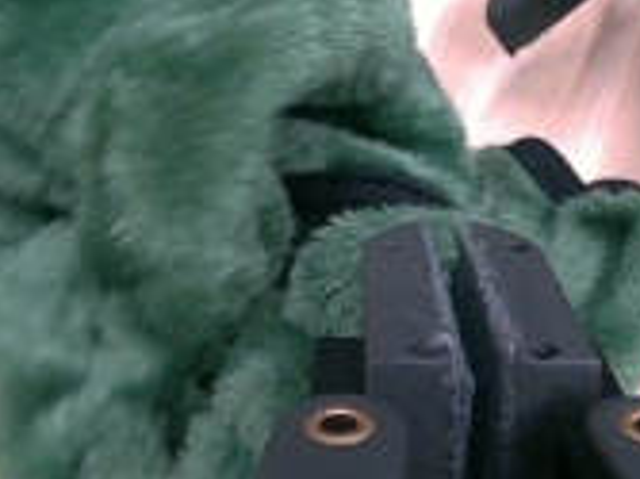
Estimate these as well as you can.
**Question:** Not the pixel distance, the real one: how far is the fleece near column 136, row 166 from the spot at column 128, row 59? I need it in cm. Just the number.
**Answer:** 2

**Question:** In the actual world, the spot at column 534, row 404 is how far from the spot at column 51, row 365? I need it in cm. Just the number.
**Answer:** 11

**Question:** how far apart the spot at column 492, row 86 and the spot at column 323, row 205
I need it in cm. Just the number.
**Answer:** 11

